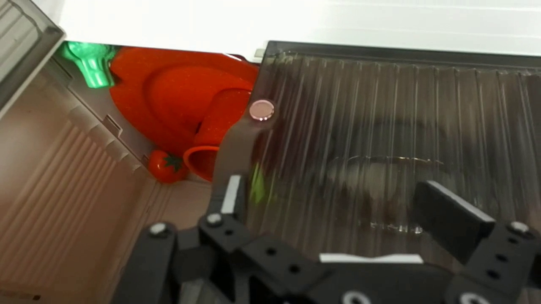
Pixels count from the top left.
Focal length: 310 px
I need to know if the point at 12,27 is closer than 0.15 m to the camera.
No
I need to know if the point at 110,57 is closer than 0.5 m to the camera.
Yes
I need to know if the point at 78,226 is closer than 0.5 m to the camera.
Yes
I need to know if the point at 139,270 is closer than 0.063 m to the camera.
No
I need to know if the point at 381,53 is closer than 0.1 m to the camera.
No
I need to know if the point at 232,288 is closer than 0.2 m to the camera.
Yes
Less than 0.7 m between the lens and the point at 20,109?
Yes
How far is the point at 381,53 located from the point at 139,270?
Approximately 0.203 m
